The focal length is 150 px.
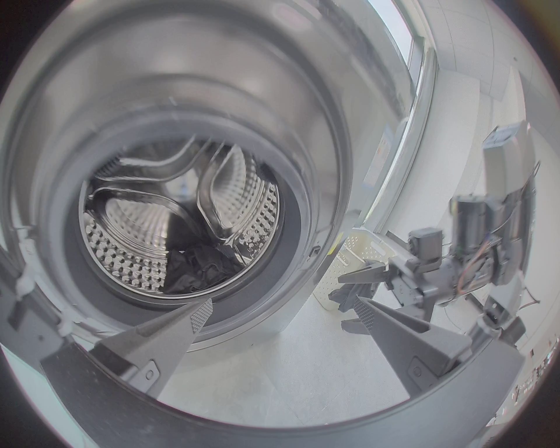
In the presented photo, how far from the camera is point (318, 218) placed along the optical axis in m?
0.22

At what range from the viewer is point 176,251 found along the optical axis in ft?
1.22

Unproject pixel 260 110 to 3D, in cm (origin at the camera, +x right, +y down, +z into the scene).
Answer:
(-1.4, -8.4, 9.5)

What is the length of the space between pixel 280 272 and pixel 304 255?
5.0 centimetres

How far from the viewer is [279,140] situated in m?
0.12

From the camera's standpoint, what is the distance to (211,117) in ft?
0.26

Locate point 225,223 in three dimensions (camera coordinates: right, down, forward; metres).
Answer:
(-0.174, -0.001, 0.480)

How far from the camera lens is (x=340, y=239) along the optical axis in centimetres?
29.1

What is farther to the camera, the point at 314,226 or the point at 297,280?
the point at 297,280

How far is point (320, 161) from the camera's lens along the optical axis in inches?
6.10

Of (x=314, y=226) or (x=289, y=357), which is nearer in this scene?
(x=314, y=226)

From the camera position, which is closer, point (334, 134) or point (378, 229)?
point (334, 134)

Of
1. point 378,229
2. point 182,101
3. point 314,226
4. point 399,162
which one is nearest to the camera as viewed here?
point 182,101

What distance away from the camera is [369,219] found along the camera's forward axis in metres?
1.86

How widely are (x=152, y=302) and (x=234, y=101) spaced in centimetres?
31.2

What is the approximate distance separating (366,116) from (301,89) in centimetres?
10.2

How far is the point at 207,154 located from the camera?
328mm

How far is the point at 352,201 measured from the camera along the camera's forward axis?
23.3 centimetres

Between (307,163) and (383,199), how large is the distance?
204.6cm

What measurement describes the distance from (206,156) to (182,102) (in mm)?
303

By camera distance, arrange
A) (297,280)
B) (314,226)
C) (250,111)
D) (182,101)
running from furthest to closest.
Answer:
(297,280) > (314,226) > (250,111) > (182,101)

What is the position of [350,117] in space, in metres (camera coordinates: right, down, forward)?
(0.076, -0.114, 0.132)

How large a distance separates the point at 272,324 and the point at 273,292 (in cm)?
18.8
